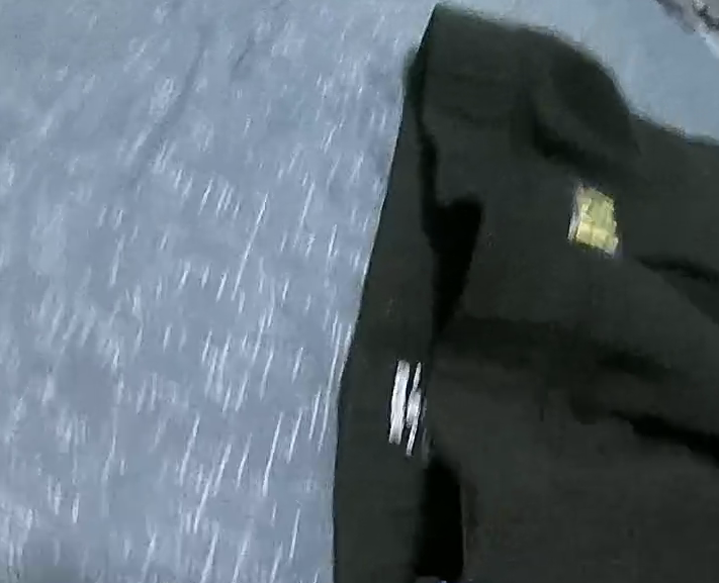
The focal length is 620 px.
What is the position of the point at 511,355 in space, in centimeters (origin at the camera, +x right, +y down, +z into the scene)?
(5.4, 2.2, 21.7)

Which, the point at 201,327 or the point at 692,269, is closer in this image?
the point at 201,327

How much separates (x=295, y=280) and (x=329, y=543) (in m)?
0.09

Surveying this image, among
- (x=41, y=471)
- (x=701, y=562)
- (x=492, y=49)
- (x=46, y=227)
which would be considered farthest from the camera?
(x=492, y=49)

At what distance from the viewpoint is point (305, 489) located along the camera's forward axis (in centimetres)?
17.2

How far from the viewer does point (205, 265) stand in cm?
19.9

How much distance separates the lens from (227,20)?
274mm

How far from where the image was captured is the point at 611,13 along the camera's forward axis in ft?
1.65

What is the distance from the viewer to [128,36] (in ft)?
0.80

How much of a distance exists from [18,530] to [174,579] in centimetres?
4.4

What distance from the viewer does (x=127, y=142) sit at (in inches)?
8.37

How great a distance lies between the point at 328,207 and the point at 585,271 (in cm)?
9.9

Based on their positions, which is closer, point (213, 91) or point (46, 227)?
point (46, 227)

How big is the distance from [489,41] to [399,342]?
157 mm

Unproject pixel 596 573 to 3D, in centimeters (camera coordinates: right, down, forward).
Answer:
(8.3, 9.8, 19.2)

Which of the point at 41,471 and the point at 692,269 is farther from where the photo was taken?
the point at 692,269

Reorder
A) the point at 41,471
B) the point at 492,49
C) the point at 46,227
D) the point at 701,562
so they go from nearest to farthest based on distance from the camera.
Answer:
1. the point at 41,471
2. the point at 46,227
3. the point at 701,562
4. the point at 492,49

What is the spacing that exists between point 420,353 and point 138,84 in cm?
15.4

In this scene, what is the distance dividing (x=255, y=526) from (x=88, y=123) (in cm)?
15.5

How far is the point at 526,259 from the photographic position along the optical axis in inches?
8.70

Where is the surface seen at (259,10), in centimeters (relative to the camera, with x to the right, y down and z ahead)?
(-5.3, -14.2, 28.9)

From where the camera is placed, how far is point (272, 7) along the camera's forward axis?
29.4 centimetres

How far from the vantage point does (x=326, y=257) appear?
8.63 inches
